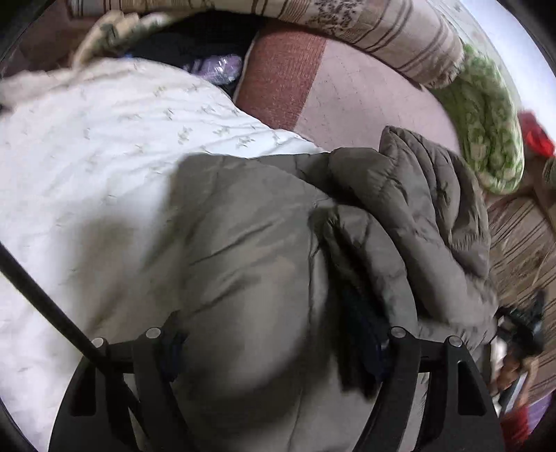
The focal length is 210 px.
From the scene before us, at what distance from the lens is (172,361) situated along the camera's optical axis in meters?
0.066

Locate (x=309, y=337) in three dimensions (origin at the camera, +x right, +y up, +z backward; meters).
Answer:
(0.015, -0.049, -0.091)

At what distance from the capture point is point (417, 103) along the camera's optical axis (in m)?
0.293

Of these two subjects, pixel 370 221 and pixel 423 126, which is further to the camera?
pixel 423 126

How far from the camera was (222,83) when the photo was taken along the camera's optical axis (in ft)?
0.963

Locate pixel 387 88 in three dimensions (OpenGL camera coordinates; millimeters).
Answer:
(194, 251, -274)

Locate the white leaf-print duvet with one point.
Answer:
(87, 167)

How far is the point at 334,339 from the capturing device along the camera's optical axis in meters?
0.091

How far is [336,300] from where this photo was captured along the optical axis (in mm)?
104

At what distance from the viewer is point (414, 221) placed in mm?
102

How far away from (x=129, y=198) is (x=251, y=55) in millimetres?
305

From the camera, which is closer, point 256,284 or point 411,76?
point 256,284

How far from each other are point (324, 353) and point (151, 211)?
164 millimetres

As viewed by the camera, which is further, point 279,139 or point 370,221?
point 279,139

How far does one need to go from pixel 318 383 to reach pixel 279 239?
2.99 inches

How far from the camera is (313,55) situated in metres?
0.241

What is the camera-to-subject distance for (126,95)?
187mm

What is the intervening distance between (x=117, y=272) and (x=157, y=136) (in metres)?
0.154
